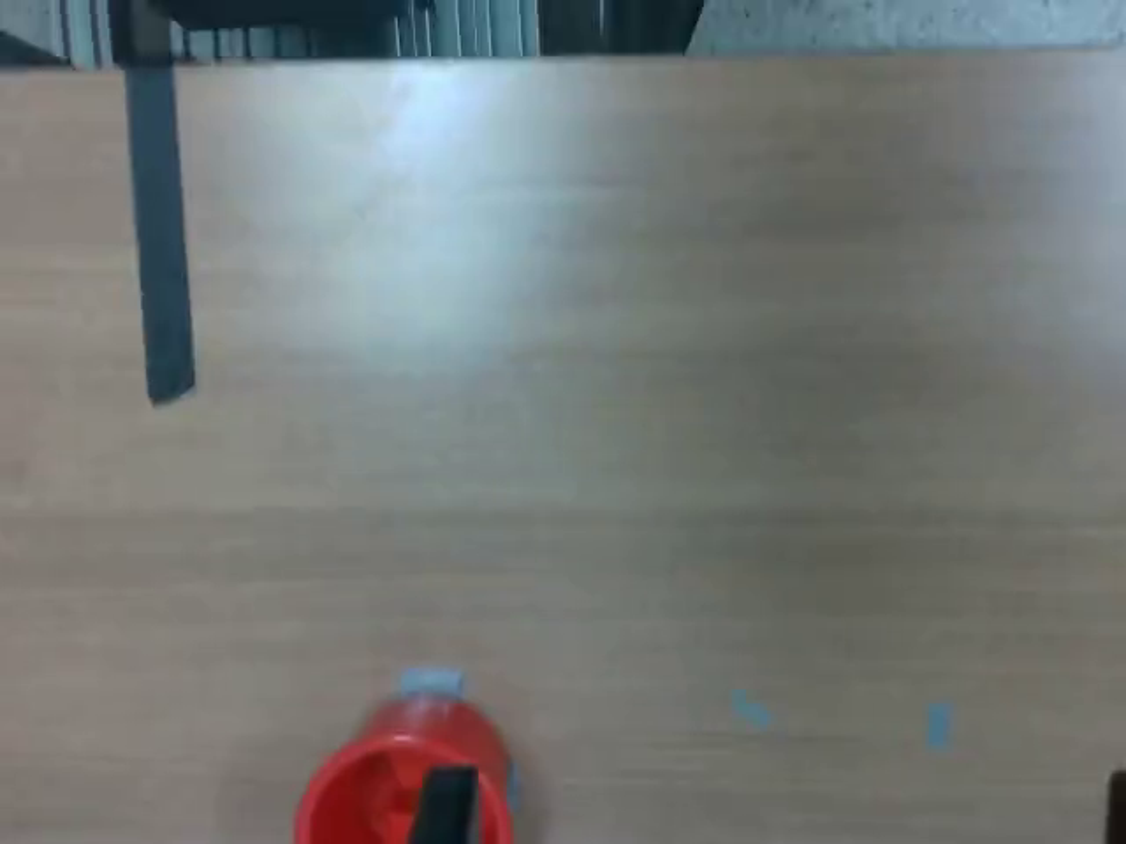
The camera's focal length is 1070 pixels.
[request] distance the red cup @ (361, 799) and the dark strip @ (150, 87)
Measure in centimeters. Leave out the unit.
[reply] 36.1
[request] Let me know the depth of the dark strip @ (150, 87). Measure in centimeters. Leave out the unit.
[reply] 51.2
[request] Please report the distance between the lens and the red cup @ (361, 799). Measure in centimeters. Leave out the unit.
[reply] 54.3
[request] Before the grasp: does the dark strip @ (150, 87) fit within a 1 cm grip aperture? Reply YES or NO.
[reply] NO
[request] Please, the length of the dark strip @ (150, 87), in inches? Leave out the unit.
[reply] 6.1
